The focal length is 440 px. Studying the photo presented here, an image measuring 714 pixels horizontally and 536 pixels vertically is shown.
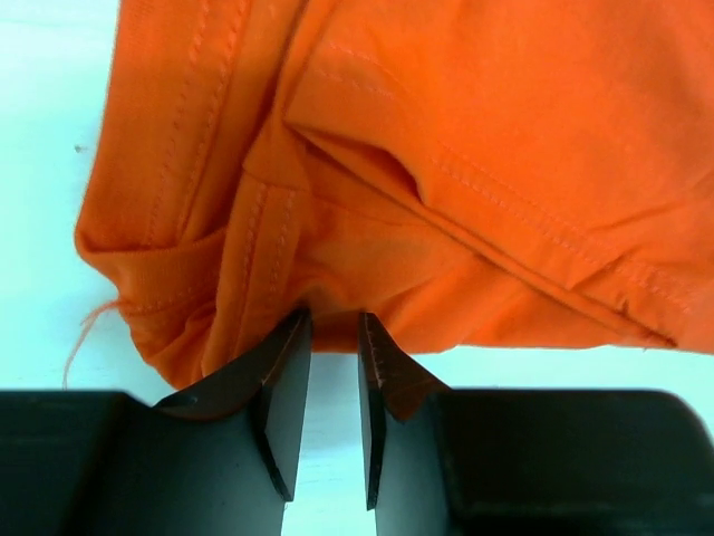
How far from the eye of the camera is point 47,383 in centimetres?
14.4

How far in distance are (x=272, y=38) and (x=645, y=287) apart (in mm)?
153

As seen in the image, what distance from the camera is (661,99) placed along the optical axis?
0.448ft

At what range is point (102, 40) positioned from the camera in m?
0.105

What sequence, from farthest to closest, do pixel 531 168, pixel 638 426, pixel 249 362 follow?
pixel 531 168 > pixel 249 362 > pixel 638 426

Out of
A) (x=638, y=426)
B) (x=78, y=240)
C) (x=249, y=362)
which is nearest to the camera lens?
(x=638, y=426)

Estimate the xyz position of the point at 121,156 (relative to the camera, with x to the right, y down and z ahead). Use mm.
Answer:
(-60, -30, 115)

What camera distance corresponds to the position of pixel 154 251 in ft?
0.399

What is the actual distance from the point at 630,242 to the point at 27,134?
0.624ft

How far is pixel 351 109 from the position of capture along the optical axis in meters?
0.118

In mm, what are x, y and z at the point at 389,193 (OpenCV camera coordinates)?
(12, -23, 131)

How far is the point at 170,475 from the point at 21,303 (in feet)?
0.370

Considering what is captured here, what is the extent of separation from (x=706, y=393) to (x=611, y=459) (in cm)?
24.5

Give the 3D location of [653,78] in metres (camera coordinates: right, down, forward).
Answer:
(0.094, -0.060, 0.133)

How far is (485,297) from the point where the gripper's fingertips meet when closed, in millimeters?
54

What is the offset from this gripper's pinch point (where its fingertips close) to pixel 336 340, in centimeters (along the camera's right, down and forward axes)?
(0.1, 0.7, 0.2)

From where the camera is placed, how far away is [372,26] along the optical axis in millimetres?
113

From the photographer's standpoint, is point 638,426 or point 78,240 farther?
point 78,240

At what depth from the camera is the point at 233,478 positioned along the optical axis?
65 mm

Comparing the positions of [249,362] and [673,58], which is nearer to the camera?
[249,362]

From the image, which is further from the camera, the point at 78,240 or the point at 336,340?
the point at 336,340

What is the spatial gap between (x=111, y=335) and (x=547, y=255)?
0.147 meters

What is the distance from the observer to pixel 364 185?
0.130 m

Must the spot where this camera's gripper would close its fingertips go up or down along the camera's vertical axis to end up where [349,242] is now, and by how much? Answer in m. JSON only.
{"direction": "up", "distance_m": 0.026}

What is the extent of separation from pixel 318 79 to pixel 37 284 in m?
0.101

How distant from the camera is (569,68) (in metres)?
0.130

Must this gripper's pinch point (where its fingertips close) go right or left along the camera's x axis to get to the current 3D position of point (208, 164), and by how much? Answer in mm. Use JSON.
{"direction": "left", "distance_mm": 33}
